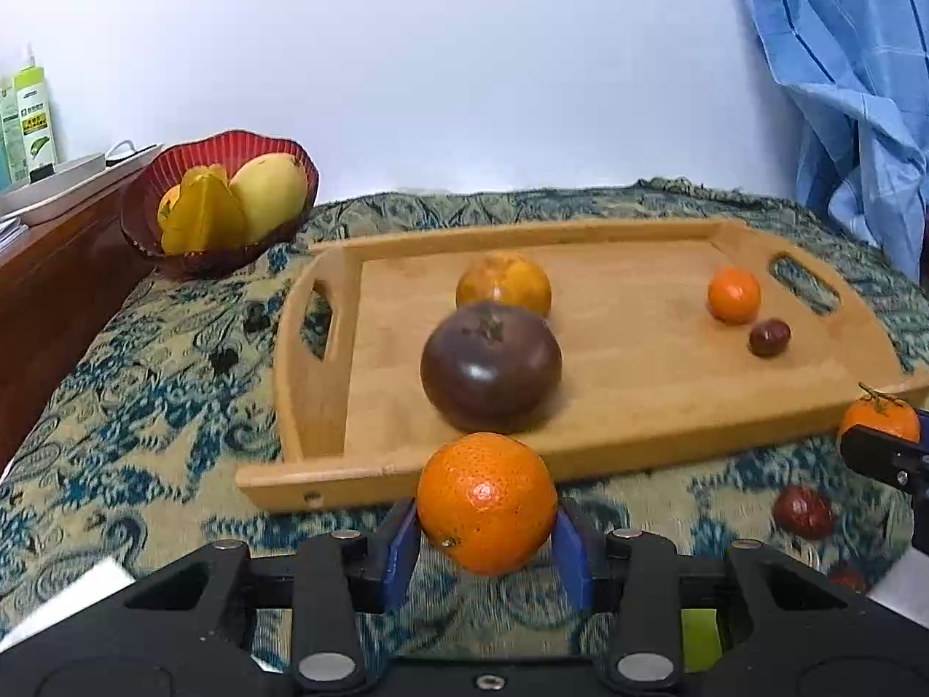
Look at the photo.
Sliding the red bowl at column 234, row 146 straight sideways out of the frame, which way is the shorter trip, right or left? left
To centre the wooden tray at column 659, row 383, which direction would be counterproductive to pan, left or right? left
